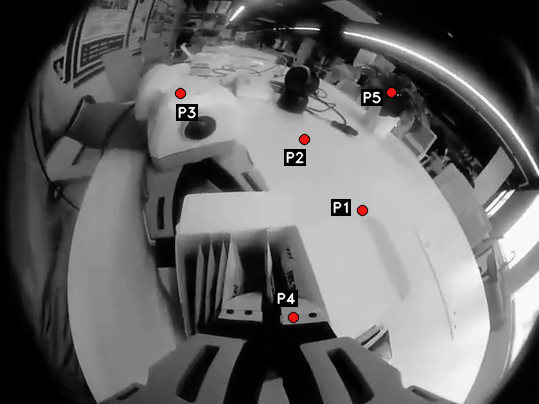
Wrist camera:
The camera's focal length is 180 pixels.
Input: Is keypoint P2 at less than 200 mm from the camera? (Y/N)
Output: N.
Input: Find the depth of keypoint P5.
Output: 461 mm.
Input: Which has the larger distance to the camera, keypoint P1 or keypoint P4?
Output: Keypoint P1.
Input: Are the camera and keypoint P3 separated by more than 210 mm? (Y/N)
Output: N.
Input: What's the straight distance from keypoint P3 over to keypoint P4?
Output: 147 mm.
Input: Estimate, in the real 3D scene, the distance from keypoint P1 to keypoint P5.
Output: 547 mm.
